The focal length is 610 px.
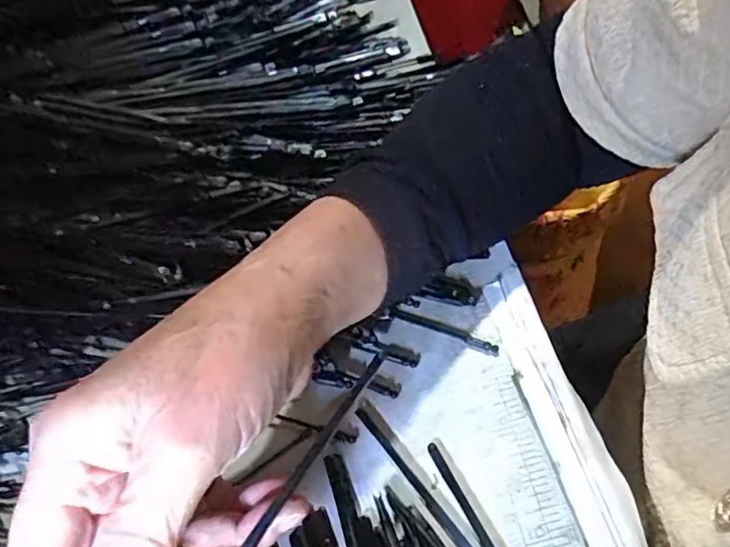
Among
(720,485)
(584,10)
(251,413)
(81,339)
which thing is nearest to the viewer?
(251,413)

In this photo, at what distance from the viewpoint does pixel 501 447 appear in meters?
0.252

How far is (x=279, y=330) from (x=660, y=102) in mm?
184

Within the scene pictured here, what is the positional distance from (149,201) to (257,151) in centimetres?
6.0

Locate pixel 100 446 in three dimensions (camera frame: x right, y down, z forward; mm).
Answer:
(-74, 51, 184)

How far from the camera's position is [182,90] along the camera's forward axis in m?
0.404

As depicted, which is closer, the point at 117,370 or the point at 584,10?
the point at 117,370

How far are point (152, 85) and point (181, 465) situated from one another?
0.294 m

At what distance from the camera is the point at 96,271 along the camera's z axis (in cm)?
31.7

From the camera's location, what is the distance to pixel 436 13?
3.095ft

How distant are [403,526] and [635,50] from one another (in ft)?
0.712

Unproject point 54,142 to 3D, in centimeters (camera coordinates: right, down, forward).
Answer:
(-16.5, -6.8, 37.7)

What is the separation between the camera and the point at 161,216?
322mm

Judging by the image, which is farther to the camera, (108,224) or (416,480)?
(108,224)

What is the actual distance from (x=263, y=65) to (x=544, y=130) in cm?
18.4

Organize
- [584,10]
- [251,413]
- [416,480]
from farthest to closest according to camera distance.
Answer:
1. [584,10]
2. [416,480]
3. [251,413]

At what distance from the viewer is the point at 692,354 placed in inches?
8.31

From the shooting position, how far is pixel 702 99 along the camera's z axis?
0.239m

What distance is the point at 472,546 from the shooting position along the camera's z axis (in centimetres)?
22.8

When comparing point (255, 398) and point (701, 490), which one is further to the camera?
point (701, 490)

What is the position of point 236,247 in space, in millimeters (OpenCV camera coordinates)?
(-59, -10, 306)

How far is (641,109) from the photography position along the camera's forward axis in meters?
0.258

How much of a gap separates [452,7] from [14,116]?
2.328 ft
